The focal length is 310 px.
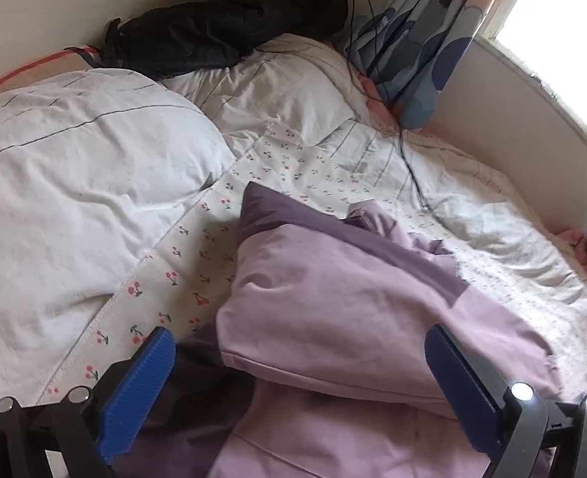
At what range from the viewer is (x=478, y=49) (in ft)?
2.227

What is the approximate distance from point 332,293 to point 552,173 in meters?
1.134

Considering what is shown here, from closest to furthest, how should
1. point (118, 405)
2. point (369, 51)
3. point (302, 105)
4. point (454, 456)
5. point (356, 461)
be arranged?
1. point (118, 405)
2. point (356, 461)
3. point (454, 456)
4. point (302, 105)
5. point (369, 51)

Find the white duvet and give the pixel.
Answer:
(34, 188)

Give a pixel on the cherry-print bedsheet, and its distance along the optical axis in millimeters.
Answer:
(199,268), 292 millimeters

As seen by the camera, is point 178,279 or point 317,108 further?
point 317,108

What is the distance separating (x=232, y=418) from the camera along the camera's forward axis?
16.7cm

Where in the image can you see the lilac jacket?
(349, 323)

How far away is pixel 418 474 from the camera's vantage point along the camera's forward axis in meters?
0.190

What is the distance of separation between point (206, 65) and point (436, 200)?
1.788 feet

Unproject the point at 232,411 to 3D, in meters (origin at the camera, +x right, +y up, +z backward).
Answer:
(-0.039, -0.108, -0.169)

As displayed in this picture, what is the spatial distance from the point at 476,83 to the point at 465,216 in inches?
19.11

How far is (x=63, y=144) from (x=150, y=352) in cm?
22.5

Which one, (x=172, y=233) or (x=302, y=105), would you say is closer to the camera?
(x=172, y=233)

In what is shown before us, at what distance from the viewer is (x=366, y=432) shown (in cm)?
18.6

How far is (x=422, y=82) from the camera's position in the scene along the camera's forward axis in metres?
0.726

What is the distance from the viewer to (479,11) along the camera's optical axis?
0.524 metres

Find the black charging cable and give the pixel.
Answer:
(411, 170)

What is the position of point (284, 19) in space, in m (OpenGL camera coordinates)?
(-0.021, 0.473, -0.542)

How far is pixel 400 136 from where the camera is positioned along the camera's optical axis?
749mm

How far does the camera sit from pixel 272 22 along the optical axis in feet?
1.681
